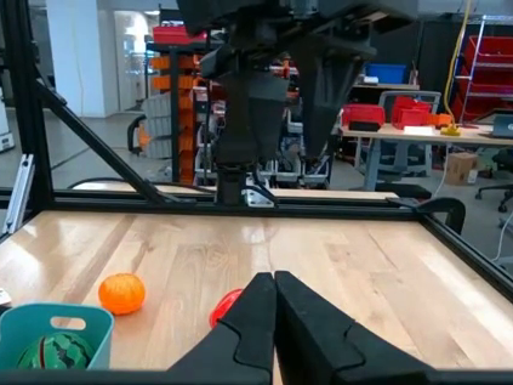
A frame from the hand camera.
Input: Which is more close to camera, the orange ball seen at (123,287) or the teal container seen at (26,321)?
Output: teal container
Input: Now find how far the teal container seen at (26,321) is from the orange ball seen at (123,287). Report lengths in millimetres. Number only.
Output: 110
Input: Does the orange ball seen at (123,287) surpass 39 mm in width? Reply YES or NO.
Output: YES
